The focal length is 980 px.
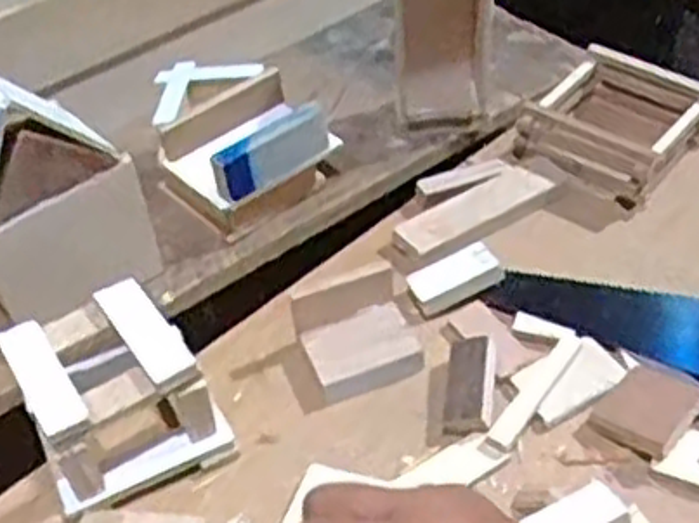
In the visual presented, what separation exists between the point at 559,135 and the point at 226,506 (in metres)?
0.392

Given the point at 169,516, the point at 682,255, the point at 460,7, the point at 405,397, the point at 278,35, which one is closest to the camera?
the point at 169,516

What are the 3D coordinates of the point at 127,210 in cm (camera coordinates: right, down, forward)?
(-15.1, -3.5, 66.9)

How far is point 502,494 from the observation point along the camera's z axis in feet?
1.908

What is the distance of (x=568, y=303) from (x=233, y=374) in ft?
0.781

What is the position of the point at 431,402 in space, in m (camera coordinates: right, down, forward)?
(0.053, 0.092, 0.638)

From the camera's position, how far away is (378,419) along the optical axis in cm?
63.5

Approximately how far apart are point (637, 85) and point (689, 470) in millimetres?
392

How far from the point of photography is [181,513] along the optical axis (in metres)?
0.605

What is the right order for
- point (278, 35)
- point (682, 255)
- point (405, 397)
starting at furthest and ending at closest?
1. point (278, 35)
2. point (682, 255)
3. point (405, 397)

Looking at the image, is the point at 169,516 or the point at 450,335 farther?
the point at 450,335

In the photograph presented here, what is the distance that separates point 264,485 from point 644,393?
245 mm

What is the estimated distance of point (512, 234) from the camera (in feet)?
2.412

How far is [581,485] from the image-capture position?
58.6 cm

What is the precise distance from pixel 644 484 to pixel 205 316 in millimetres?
515

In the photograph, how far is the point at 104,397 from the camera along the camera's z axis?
57.3 cm

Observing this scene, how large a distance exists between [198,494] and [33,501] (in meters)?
0.101

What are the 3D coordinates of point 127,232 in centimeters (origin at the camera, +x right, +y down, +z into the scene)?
(-15.2, -2.0, 67.4)

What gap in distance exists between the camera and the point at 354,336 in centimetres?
66.1

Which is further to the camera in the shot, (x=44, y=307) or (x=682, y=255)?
(x=682, y=255)

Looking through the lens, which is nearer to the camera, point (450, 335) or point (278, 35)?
point (450, 335)

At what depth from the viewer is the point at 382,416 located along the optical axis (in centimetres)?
63.7

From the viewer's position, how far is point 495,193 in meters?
0.778
